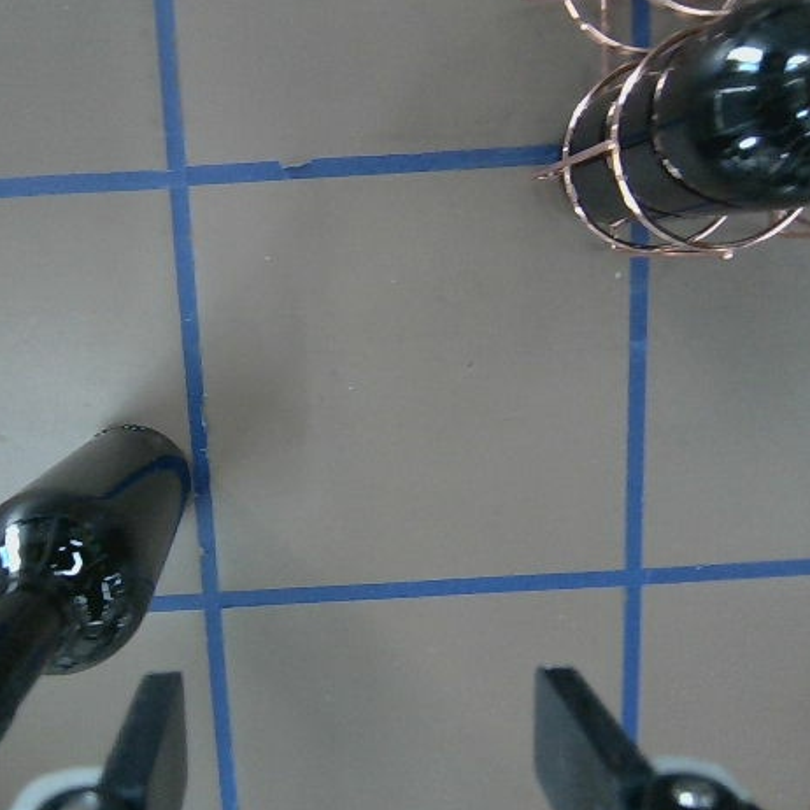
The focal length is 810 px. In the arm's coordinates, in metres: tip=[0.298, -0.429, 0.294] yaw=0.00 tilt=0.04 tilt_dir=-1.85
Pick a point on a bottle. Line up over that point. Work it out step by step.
Bottle: pixel (60, 565)
Spot straight below the gripper: (325, 440)
Error right in the image: about -0.097 m
Error up in the image: about -0.012 m
Image right, in the arm's axes = (cos(yaw), sin(yaw)) = (cos(0.00), sin(0.00)) = (1.000, 0.000)
Image up, in the arm's axes = (-sin(yaw), cos(yaw)) = (0.000, 1.000)
Move = error right * image right + error up * image up = -0.097 * (1.000, 0.000) + (-0.012) * (0.000, 1.000) = (-0.097, -0.012) m
New position = tip + move = (0.298, -0.429) + (-0.097, -0.012) = (0.201, -0.441) m
Distance to move = sqrt((-0.097)^2 + (-0.012)^2) = 0.098 m
Lined up before moving (within 0.02 m)? 0.098 >= 0.02, so no
